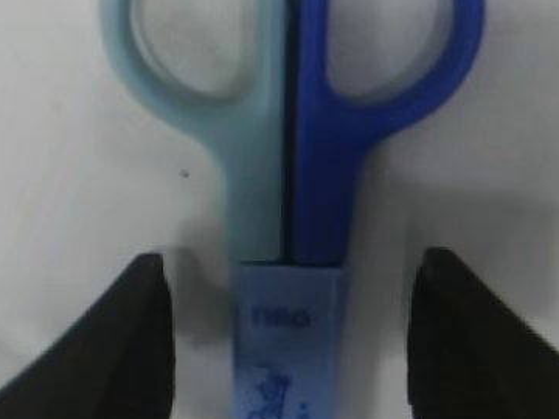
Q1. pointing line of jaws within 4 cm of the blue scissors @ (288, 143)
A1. yes

